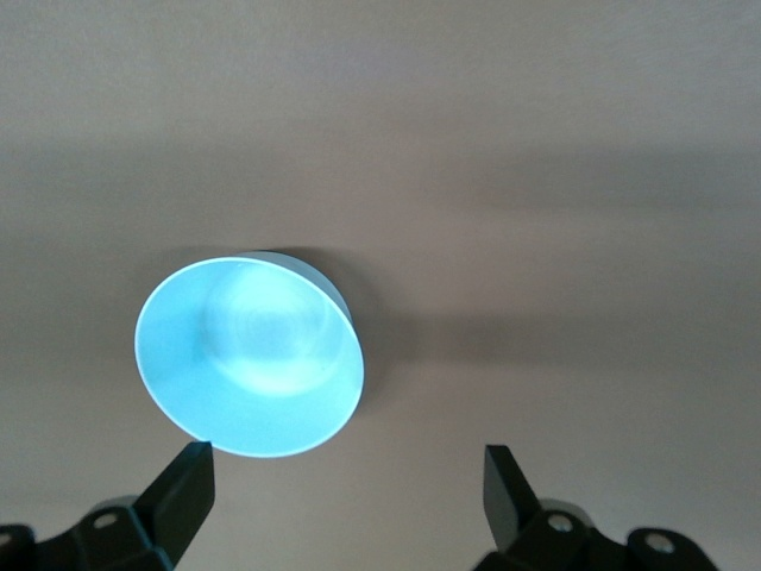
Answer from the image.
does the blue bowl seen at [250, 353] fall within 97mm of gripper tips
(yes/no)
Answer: no
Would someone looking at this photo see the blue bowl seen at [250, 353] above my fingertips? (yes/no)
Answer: yes
